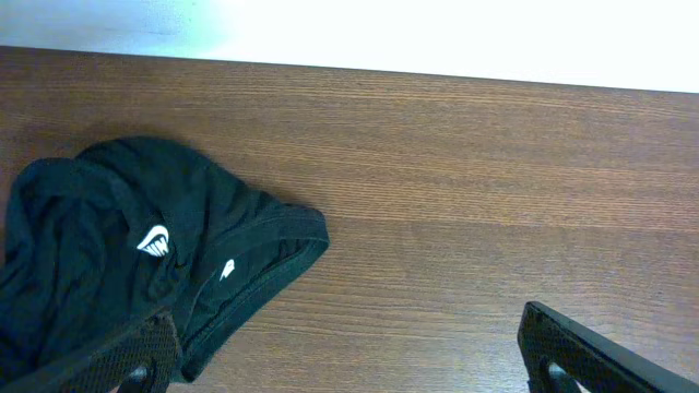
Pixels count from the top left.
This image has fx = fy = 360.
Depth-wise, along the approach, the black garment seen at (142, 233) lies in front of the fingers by 6.8 inches.
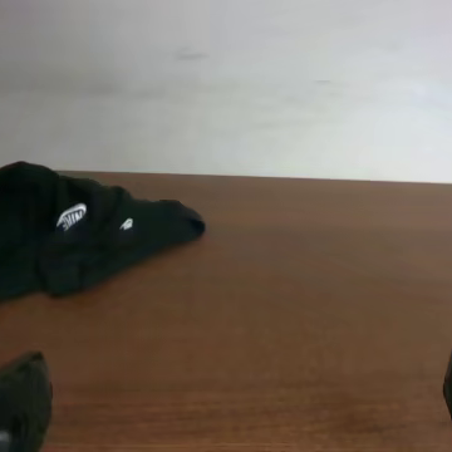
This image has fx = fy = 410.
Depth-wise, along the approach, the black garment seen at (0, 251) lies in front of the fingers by 10.4 inches.
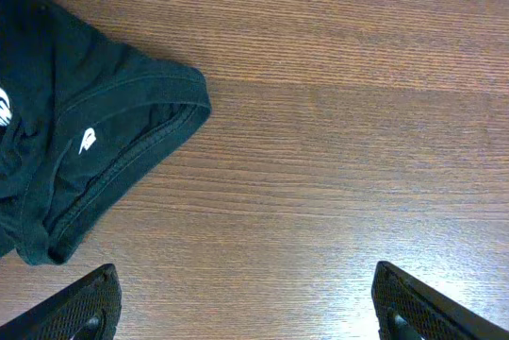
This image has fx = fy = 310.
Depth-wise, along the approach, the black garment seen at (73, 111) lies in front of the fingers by 4.9 inches.
